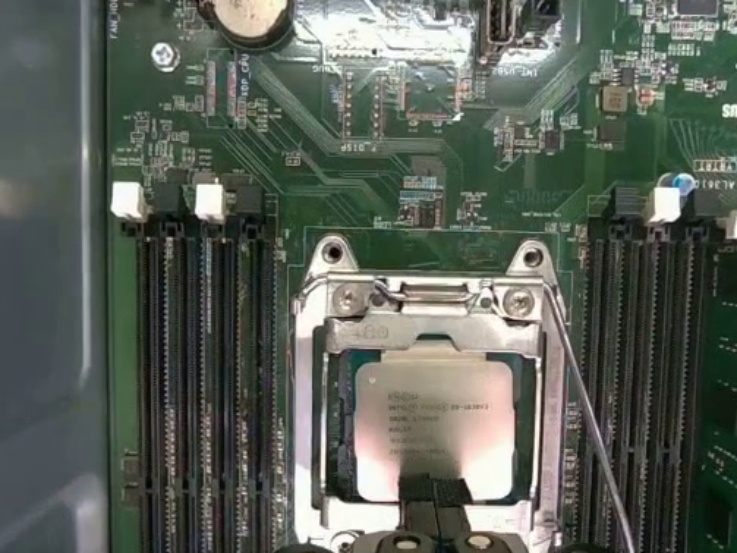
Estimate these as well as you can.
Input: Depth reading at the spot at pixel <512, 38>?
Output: 0.148 meters
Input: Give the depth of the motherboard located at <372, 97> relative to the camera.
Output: 0.162 meters
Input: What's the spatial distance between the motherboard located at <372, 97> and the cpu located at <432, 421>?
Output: 0.092 meters
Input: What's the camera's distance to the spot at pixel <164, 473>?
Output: 0.169 meters
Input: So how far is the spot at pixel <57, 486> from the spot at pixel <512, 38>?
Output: 0.163 meters
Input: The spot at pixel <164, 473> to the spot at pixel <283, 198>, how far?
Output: 0.086 meters
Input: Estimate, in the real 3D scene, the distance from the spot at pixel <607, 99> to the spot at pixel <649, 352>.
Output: 0.073 meters
